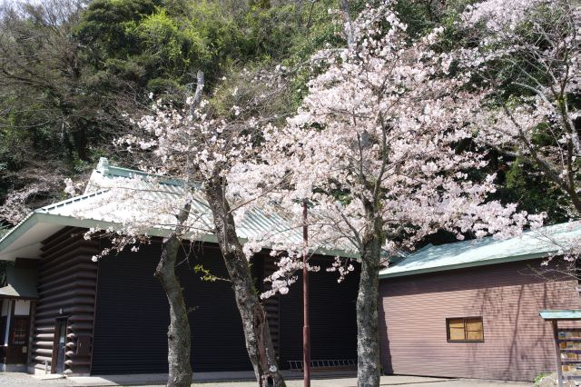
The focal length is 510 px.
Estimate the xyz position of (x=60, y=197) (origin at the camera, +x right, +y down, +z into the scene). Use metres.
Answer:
(-11.15, 0.20, 24.73)

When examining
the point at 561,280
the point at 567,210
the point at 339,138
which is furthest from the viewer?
the point at 567,210

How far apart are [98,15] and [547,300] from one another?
87.7 ft

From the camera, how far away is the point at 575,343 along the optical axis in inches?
376

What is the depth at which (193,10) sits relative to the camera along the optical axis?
108 ft

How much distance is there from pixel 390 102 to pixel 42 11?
2981 centimetres

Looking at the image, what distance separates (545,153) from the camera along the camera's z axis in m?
17.7

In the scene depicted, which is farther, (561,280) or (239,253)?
(561,280)

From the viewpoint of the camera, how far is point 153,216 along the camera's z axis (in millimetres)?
10414

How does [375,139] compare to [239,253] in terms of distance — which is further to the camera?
[375,139]

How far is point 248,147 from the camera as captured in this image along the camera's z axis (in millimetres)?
10531

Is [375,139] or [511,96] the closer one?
[375,139]

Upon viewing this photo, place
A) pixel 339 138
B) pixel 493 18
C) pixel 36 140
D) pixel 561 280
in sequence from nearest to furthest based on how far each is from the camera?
pixel 339 138 → pixel 561 280 → pixel 493 18 → pixel 36 140

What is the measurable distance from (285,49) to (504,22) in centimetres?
1856

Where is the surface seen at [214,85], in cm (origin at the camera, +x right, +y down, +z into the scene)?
(-394, -559, 2655)

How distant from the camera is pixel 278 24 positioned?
32562 mm

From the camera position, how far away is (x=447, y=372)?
14.7m

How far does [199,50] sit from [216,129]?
1855 cm

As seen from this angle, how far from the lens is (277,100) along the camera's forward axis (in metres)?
20.8

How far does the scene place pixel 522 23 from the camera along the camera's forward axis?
1530 centimetres

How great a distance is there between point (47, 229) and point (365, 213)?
9.12 meters

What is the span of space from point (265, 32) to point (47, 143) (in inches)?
573

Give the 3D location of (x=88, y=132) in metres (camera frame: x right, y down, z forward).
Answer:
(-10.99, -3.33, 27.78)
